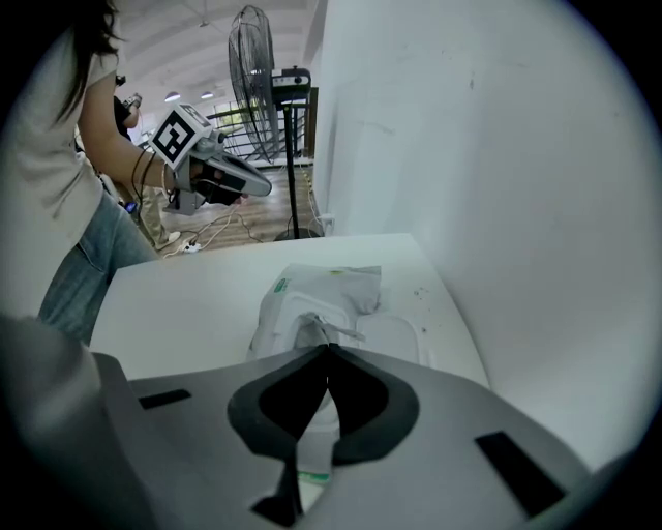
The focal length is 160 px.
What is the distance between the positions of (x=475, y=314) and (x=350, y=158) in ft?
1.921

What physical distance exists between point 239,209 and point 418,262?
5.321 feet

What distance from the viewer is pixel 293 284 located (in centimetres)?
13.4

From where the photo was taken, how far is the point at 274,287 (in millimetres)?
136

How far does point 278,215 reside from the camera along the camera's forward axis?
1316 mm

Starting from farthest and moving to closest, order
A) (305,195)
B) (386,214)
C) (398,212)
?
(305,195) → (386,214) → (398,212)

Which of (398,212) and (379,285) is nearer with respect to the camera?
(379,285)

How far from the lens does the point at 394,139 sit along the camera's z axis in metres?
0.259

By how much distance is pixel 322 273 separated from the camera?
0.150m

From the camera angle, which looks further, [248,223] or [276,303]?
[248,223]

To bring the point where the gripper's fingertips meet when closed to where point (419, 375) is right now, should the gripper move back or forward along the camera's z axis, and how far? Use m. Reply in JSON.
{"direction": "back", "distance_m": 0.044}

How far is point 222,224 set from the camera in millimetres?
1210

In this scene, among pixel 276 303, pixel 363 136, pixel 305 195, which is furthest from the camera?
pixel 305 195

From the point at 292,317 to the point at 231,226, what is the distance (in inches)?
56.84

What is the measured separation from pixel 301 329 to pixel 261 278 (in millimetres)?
101

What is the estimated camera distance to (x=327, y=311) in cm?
12.5

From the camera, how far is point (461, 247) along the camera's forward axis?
168mm

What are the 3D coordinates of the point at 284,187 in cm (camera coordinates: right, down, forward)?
(-53.1, -91.1, 161.1)

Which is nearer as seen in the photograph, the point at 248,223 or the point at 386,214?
the point at 386,214

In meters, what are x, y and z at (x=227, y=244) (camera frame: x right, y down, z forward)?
(-0.825, -0.186, 1.088)

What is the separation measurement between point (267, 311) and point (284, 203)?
153.1 cm

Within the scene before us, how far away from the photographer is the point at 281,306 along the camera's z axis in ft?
0.381

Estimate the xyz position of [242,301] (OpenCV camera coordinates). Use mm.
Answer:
(-106, 39, 168)

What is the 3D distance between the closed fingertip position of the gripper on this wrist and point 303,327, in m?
0.022

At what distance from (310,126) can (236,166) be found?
2.545 m

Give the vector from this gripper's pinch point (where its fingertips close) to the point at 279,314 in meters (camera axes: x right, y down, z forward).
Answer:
(-0.032, -0.019, 0.006)

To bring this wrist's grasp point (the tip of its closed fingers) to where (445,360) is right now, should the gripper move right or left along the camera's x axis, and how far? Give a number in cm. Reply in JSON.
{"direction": "right", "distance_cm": 13.3}
